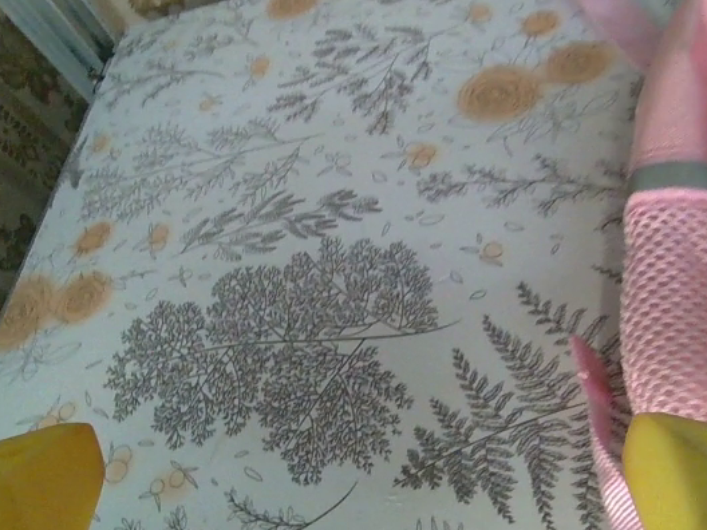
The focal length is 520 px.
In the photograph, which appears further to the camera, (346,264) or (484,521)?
(346,264)

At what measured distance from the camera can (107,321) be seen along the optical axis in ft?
0.86

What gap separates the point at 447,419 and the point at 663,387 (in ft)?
0.25

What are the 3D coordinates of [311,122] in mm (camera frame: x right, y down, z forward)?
(-24, -81, 293)

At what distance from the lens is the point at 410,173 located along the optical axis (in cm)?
25.5

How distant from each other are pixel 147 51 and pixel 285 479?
334mm

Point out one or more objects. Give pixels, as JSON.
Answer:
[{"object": "pink mesh side pocket", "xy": [702, 321]}]

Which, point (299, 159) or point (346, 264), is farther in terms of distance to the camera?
point (299, 159)

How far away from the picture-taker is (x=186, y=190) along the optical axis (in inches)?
11.61

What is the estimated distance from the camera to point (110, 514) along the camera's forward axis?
210mm

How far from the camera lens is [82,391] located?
0.802ft

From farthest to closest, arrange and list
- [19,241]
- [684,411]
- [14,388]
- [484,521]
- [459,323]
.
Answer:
1. [19,241]
2. [14,388]
3. [459,323]
4. [484,521]
5. [684,411]

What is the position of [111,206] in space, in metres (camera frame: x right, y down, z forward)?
(-0.144, -0.035, 0.307)

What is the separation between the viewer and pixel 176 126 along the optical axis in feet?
1.08

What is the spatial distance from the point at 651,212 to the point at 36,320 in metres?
0.29

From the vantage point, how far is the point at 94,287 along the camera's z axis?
0.910 feet

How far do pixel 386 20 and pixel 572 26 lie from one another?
0.11m

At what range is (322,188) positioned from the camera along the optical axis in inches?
10.46
